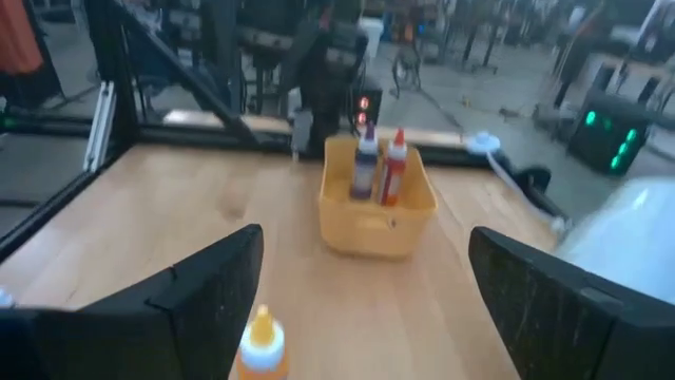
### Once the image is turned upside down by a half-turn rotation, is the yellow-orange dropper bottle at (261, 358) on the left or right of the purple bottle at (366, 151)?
right

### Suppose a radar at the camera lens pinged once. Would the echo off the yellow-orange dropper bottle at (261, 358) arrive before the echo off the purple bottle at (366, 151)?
yes

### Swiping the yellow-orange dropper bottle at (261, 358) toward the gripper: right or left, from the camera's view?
right

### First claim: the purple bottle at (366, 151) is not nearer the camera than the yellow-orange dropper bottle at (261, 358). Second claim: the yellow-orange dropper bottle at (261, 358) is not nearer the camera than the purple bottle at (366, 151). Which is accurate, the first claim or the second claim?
the first claim

